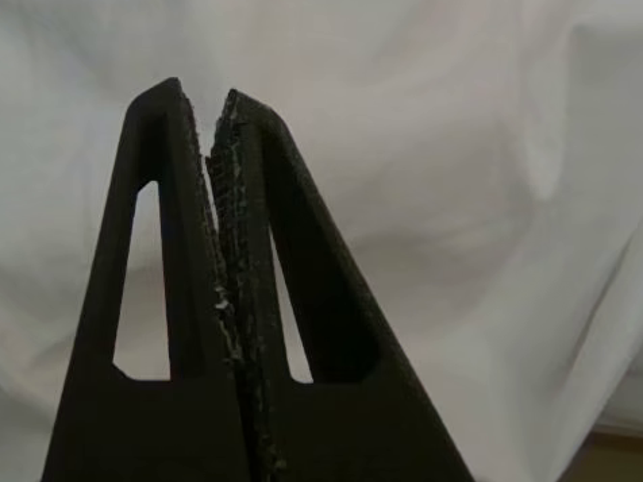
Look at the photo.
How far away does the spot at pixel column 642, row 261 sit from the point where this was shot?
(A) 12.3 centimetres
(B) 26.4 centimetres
B
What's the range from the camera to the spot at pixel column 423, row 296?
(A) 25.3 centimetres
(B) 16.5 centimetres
A
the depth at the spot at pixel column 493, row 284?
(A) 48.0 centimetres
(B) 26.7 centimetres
B
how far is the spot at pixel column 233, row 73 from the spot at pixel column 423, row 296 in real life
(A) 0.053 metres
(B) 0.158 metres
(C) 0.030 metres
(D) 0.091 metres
D
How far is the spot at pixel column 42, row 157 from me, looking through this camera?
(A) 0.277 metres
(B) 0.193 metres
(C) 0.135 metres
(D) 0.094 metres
B
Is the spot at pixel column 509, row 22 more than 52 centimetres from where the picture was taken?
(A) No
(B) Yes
A
